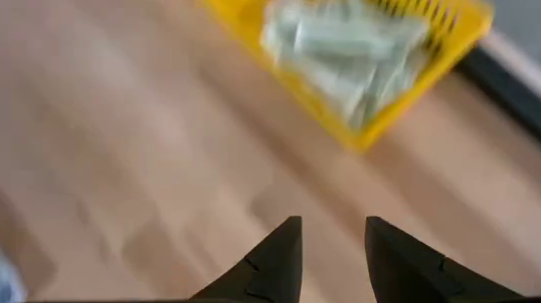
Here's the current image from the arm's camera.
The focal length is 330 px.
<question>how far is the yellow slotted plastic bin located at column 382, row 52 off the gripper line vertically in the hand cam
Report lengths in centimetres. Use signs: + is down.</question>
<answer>-5.5</answer>
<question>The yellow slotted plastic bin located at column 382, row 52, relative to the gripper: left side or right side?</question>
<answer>right</answer>
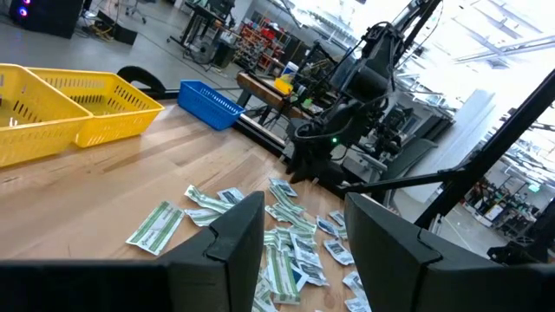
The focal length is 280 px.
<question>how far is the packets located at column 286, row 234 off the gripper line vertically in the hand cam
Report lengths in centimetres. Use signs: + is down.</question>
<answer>21.0</answer>
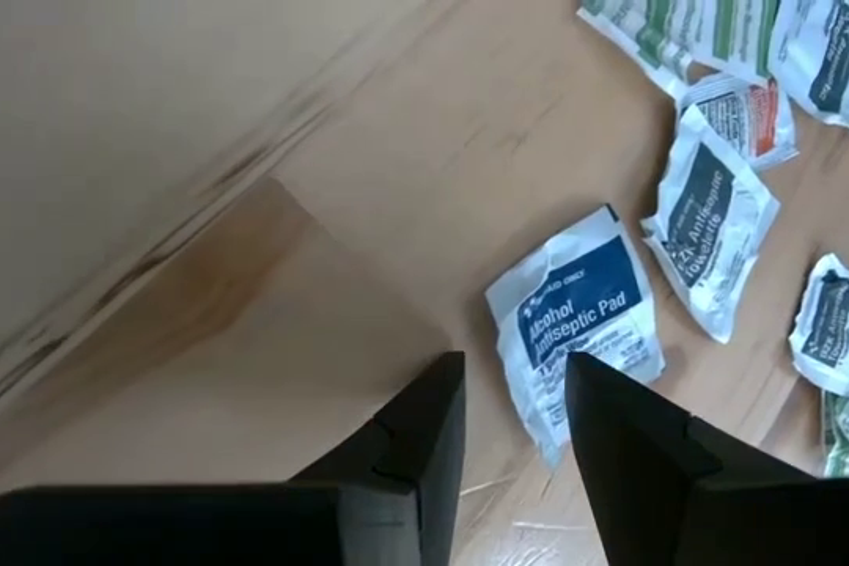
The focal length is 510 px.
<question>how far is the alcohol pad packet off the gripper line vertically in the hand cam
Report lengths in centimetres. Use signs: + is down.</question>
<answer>-0.4</answer>
